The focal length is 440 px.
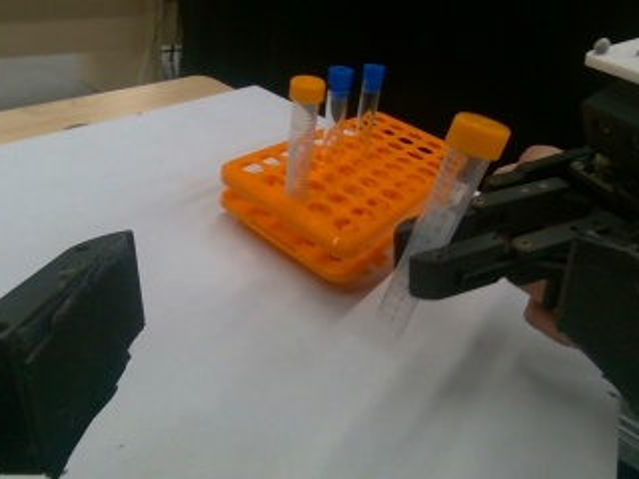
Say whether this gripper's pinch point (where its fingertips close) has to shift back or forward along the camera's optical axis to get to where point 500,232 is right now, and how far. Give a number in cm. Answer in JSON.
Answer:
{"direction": "forward", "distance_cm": 10.4}

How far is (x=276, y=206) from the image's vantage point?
0.988 feet

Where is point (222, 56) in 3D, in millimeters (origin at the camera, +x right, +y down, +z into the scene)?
(-316, -595, 1395)

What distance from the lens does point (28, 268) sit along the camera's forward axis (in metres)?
0.26

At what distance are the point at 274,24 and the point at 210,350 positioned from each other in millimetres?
1262

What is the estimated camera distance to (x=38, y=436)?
0.06 metres

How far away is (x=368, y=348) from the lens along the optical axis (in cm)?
28.0

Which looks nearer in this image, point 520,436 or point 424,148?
point 520,436

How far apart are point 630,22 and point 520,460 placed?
0.89 metres

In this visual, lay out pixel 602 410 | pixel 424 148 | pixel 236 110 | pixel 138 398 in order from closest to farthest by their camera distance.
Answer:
pixel 138 398 < pixel 602 410 < pixel 424 148 < pixel 236 110

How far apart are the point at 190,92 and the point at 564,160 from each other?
496mm

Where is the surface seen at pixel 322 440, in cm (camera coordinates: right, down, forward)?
(0.1, 10.4, 22.5)

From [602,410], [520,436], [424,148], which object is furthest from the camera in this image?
[424,148]

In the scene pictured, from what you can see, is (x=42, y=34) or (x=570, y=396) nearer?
(x=570, y=396)

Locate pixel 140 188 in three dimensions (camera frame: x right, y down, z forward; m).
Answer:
(-0.149, -0.043, 0.356)

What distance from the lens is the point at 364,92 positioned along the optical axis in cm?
34.4

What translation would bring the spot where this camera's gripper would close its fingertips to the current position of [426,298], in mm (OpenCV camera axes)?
(40, 18, 72)

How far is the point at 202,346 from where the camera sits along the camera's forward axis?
0.824 feet

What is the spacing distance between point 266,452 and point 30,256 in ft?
0.64

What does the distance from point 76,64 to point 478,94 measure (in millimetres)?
1867

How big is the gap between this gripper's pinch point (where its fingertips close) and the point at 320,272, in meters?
0.19

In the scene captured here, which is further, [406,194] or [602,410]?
[406,194]

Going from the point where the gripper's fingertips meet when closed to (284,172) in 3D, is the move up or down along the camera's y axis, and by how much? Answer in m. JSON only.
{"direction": "up", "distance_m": 0.060}

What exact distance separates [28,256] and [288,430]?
7.82 inches

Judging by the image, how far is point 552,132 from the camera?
954 millimetres

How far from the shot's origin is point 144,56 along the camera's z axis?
1697 millimetres

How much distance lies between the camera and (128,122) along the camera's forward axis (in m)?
0.44
